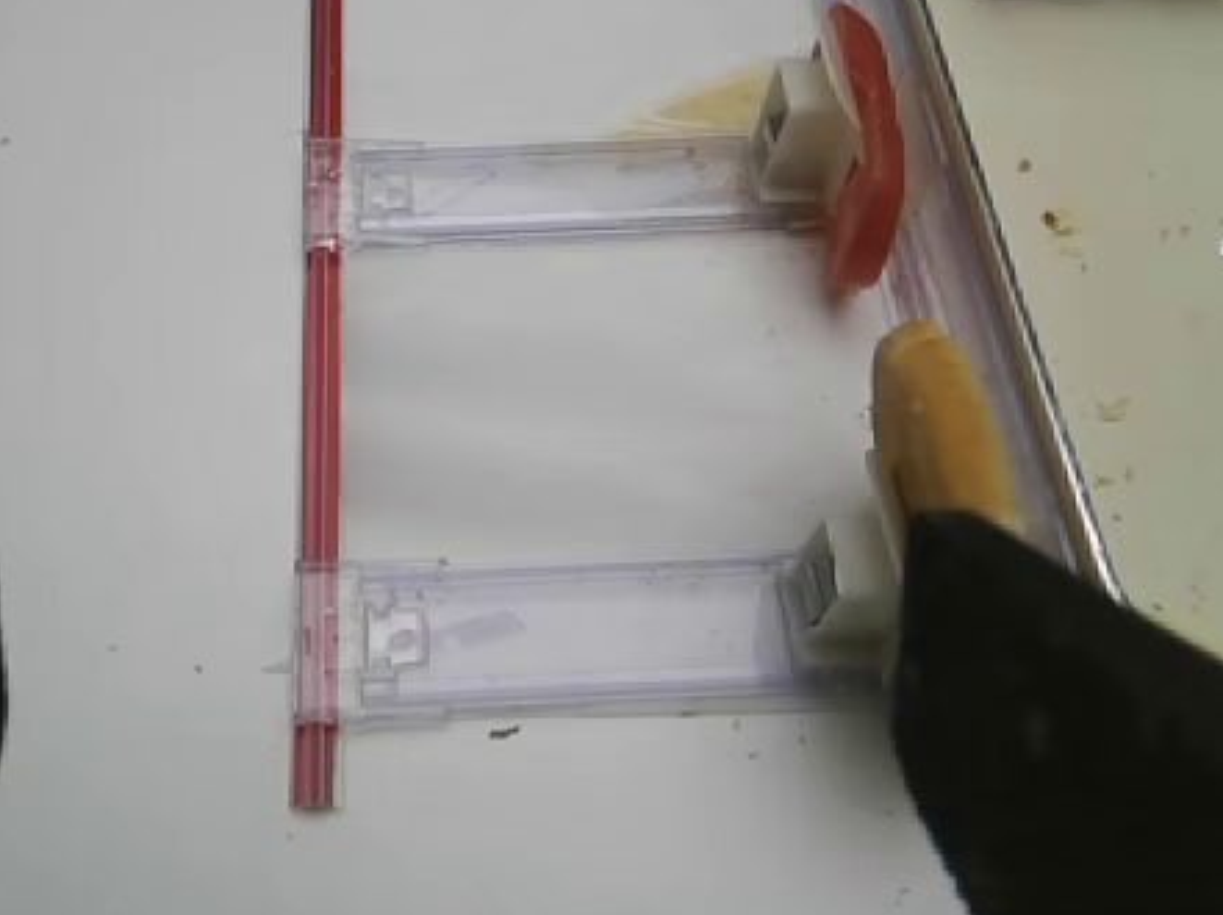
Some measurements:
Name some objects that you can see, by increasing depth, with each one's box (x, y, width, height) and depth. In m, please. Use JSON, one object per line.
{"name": "clear plastic strip", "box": [297, 555, 582, 174], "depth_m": 0.332}
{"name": "white plastic block", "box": [752, 58, 108, 147], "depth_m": 0.374}
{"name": "clear plastic strip", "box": [308, 136, 513, 114], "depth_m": 0.407}

